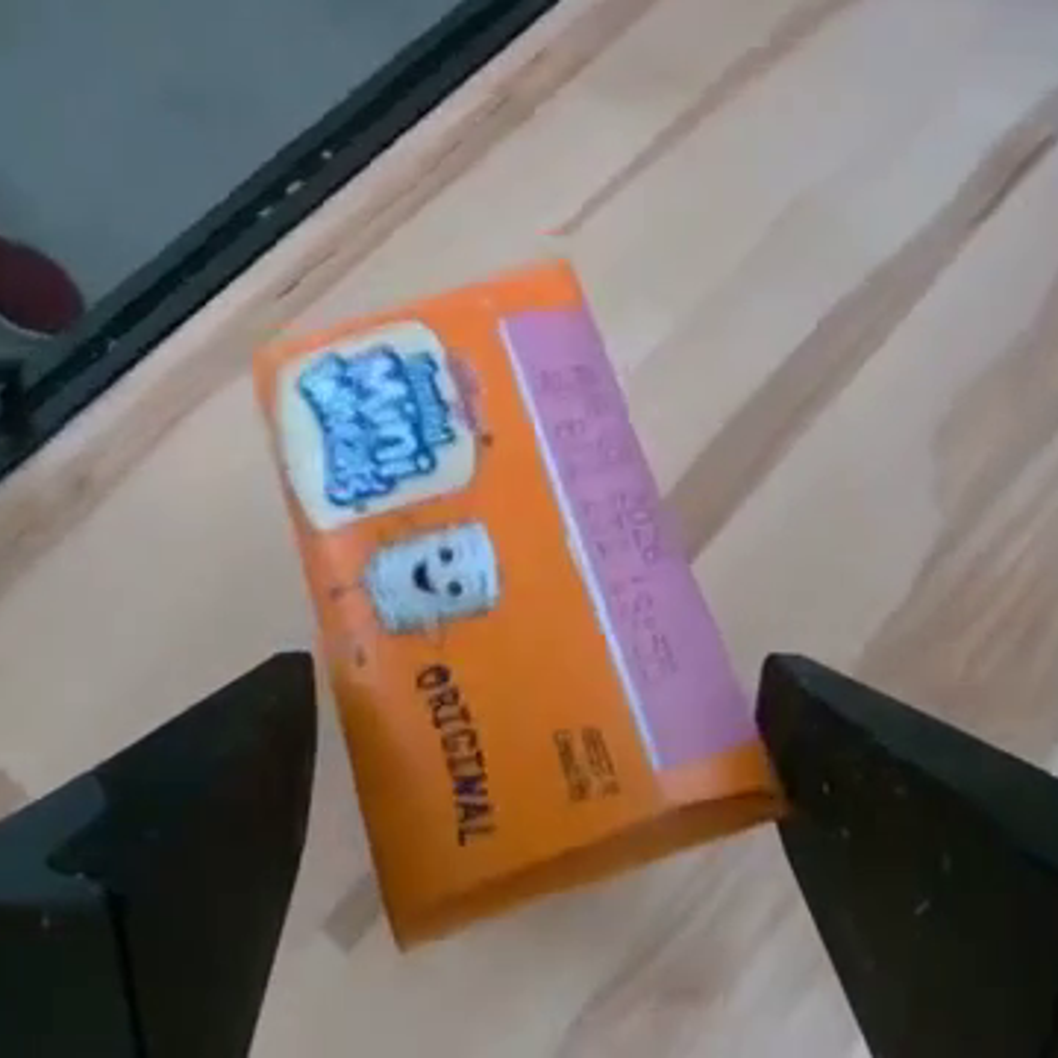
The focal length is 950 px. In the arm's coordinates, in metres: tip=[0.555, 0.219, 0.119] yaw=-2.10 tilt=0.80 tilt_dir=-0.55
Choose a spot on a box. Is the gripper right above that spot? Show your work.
Box: pixel (498, 589)
Spot straight below the gripper: (543, 696)
Gap right in the picture ≈ -0.006 m
Gap up in the picture ≈ 0.007 m
Picture right, in the arm's axes = (cos(yaw), sin(yaw)) = (cos(-2.10), sin(-2.10)) = (-0.505, -0.863)
Picture up, in the arm's axes = (-sin(yaw), cos(yaw)) = (0.863, -0.505)
Move = gap right × picture right + gap up × picture up = -0.006 × (-0.505, -0.863) + 0.007 × (0.863, -0.505) = (0.009, 0.002) m
New position = tip + move = (0.555, 0.219) + (0.009, 0.002) = (0.564, 0.221) m
Distance to move = √(0.009² + 0.002²) = 0.009 m
Lined up (within 0.02 m)? 0.009 < 0.02, so yes
